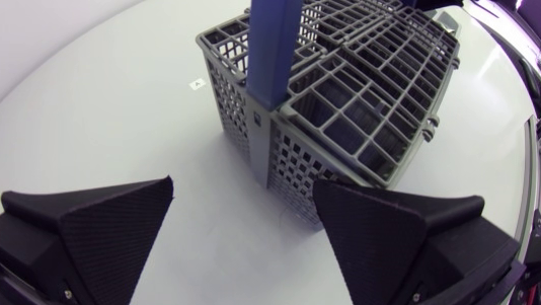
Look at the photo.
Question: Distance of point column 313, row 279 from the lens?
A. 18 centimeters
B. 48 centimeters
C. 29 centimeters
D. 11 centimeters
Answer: A

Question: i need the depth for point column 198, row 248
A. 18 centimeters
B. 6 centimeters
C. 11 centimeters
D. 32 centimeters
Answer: A

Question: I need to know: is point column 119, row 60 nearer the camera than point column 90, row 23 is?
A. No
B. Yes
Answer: B

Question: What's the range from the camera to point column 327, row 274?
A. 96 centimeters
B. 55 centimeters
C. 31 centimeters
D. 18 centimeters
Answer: D

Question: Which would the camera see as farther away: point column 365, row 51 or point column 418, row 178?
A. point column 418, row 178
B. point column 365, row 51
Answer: A

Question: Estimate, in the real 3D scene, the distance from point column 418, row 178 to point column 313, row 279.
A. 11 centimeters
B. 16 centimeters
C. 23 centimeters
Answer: B

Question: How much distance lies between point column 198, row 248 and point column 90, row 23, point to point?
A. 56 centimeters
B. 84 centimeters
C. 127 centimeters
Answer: A

